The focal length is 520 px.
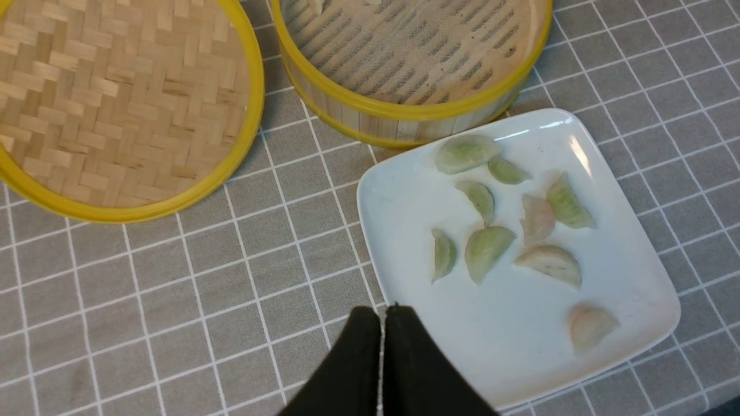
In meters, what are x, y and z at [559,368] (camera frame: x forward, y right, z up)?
(0.445, 0.159, -0.131)

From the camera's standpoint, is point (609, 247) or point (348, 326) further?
point (609, 247)

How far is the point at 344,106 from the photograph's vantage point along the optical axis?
459mm

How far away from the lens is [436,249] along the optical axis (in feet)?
1.54

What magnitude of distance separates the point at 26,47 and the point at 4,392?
0.31 m

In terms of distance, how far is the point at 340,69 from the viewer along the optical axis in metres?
0.51

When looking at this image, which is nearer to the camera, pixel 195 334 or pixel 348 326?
pixel 348 326

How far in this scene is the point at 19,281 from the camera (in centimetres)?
46.0

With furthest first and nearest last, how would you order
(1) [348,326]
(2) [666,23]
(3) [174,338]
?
1. (2) [666,23]
2. (3) [174,338]
3. (1) [348,326]

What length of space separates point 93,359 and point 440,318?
29.6cm

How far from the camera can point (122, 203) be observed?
0.48 meters

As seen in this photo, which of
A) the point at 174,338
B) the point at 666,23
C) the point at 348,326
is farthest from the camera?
the point at 666,23

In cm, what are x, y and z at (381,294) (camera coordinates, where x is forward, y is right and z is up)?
(46.6, 0.8, -7.2)

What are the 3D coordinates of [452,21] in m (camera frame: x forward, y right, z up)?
(0.528, 0.081, 0.195)

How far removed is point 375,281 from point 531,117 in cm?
21.8

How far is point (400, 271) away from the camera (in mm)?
467

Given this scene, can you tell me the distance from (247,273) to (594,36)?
437 mm

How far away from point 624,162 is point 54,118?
21.37 inches

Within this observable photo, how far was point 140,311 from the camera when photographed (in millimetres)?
455

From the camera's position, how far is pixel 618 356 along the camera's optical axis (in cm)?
44.4

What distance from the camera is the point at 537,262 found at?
1.528ft

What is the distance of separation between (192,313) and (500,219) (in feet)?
0.95
